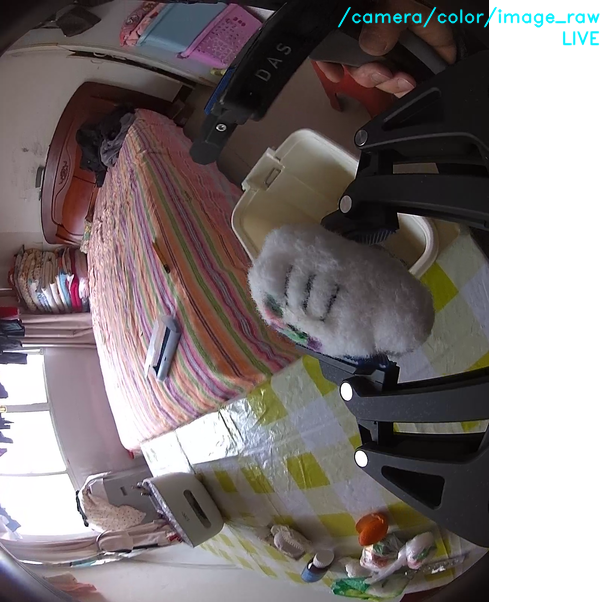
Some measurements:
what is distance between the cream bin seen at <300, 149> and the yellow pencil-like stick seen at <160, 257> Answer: ~34.8 centimetres
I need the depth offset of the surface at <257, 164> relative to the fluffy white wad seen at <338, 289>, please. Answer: ~19.2 centimetres
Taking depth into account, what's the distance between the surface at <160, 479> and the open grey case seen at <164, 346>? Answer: ~31.8 centimetres
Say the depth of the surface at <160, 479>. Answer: ~37.6 centimetres
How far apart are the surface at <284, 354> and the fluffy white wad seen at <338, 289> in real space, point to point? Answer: ~30.6 centimetres
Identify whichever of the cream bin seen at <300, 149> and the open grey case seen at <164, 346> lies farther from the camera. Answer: The open grey case
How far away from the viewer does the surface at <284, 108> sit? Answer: ~75.2 centimetres
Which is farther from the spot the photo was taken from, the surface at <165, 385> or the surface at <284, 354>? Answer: The surface at <165, 385>
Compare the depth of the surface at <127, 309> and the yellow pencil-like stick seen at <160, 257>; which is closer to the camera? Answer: The yellow pencil-like stick seen at <160, 257>
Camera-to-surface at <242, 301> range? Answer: ~42.7 centimetres
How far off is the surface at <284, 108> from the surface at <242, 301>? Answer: ~92.0 centimetres
